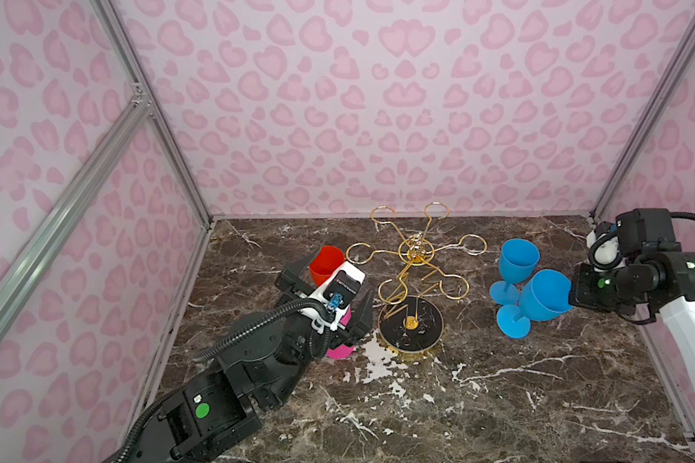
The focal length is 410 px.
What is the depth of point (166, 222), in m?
1.080
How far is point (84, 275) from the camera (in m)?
0.792
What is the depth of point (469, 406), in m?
0.875
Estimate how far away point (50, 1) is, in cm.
70.5
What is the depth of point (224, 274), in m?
1.106
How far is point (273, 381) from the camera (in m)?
0.440
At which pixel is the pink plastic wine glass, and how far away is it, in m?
(342, 352), 0.951 m
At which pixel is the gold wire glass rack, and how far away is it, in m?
(408, 322), 0.967 m
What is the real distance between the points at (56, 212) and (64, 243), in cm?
5.5
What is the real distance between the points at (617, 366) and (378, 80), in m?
0.847
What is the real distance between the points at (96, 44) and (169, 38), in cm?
13.7
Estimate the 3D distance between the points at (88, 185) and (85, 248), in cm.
13.2
